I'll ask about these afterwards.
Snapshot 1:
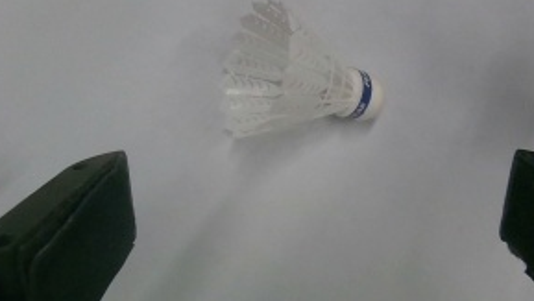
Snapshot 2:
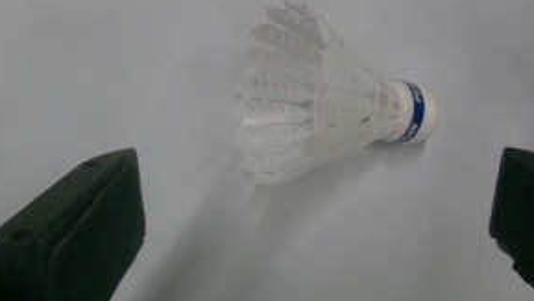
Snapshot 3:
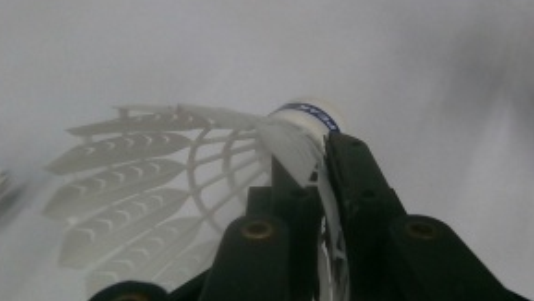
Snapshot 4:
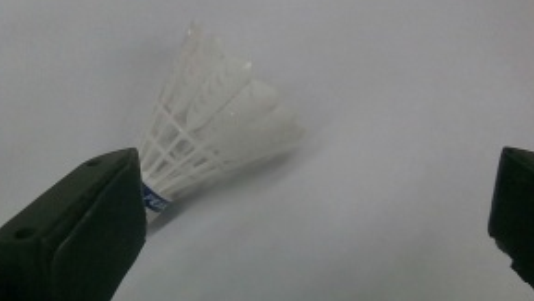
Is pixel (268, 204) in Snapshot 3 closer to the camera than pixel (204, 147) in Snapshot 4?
yes
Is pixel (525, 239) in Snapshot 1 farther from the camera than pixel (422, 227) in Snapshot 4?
no
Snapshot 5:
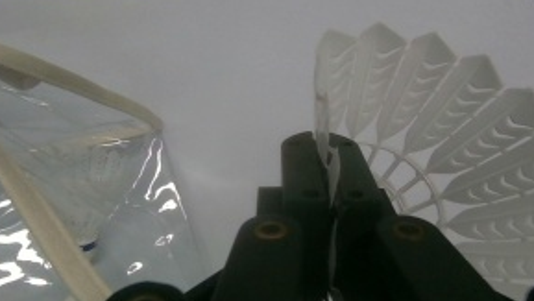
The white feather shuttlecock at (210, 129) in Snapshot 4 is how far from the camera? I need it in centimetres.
14.0
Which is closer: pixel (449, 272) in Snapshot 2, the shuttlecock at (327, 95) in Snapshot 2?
shuttlecock at (327, 95) in Snapshot 2
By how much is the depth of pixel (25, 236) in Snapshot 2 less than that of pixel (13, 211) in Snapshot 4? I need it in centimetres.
10.0
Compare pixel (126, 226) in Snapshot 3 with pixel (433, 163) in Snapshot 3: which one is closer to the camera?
pixel (126, 226) in Snapshot 3
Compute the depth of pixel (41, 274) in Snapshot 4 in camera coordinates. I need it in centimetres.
6.2
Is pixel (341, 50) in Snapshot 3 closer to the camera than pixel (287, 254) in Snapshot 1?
no
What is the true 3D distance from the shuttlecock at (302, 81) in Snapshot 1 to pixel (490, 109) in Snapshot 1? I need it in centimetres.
15.5
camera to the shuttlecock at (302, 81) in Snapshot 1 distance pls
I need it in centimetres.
16.9
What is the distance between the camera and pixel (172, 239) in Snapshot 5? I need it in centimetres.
32.2
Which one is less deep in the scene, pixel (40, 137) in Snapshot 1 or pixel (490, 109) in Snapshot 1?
pixel (40, 137) in Snapshot 1
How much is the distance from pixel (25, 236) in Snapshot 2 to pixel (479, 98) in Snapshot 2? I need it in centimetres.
20.4
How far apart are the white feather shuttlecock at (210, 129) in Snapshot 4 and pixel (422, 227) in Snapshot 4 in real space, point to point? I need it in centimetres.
11.3
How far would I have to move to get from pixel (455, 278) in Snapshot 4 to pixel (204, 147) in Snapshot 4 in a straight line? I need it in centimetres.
13.0
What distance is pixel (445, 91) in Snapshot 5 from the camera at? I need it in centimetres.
14.8
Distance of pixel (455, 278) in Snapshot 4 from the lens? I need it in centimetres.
18.2
